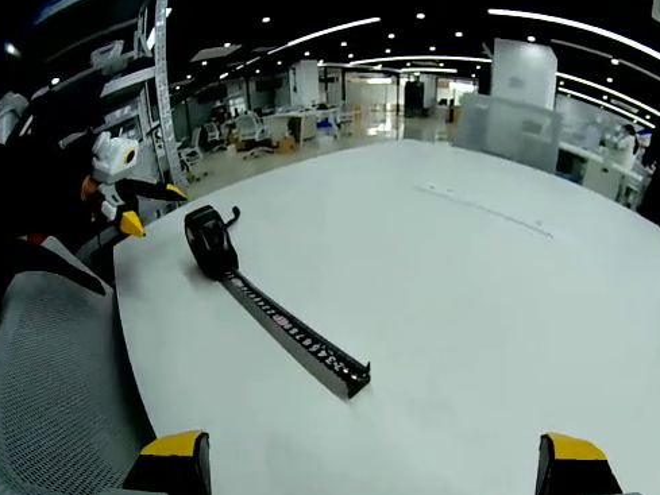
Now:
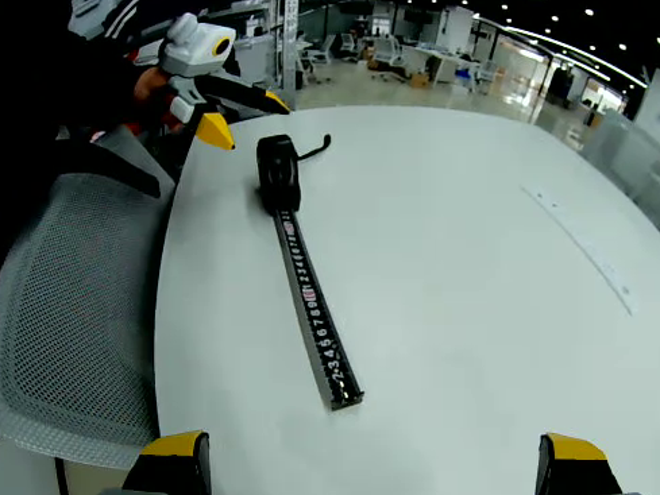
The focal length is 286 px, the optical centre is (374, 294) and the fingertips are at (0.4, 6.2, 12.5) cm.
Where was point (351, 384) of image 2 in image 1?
[354, 366]
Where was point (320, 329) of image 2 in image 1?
[305, 340]
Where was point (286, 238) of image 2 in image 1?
[239, 289]
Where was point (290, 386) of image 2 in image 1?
[299, 397]
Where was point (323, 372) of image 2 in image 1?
[326, 370]
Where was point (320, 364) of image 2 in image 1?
[321, 365]
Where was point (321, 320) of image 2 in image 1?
[302, 333]
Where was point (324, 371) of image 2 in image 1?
[327, 368]
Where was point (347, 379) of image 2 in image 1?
[349, 364]
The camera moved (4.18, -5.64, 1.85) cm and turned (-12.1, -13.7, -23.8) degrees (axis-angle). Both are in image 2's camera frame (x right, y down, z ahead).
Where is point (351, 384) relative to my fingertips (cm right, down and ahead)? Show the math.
Same point in image 1: (354, 366)
Lens distortion: small
With the camera's turn undone = (354, 366) rotated by (12.1, 13.7, 23.8) degrees = (406, 306)
Parallax in y = 306 - 384 = -78 px
Pixels from centre = 306 - 294 = 12 px
Depth = (focal length * move down - pixels from centre * move ahead) / parallax = (286 * (-5.64) - 12 * 1.85) / (-78) = (-1613.04 - 22.2) / (-78) = -1635.24 / (-78) = 21.0 cm
Right of the camera ≈ -1.8 cm
Down from the camera ≈ 6.8 cm
From the fingertips = (right, down, depth) - fingertips = (-1.8, 6.8, 21.0) - (0.4, 6.2, 12.5) = (-2.2, 0.6, 8.5) cm
Would closing now pinch that exact spot? no
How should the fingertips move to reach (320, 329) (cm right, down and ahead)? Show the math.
Same point in image 1: (305, 340)
Lens distortion: small
With the camera's turn undone = (305, 340) rotated by (12.1, 13.7, 23.8) degrees = (373, 263)
Parallax in y = 263 - 329 = -66 px
Pixels from centre = 263 - 294 = -31 px
Depth = (focal length * move down - pixels from centre * move ahead) / parallax = (286 * (-5.64) - (-31) * 1.85) / (-66) = (-1613.04 - (-57.35)) / (-66) = -1555.69 / (-66) = 23.6 cm
Right of the camera = (x - centre x) * depth / focal length = (320 - 374) * 23.6 / 286 = -4.5 cm
Down from the camera = (y - centre y) * depth / focal length = (329 - 294) * 23.6 / 286 = 2.9 cm
From the fingertips = (right, down, depth) - fingertips = (-4.5, 2.9, 23.6) - (0.4, 6.2, 12.5) = (-4.9, -3.3, 11.1) cm
Would closing now pinch that exact spot? no
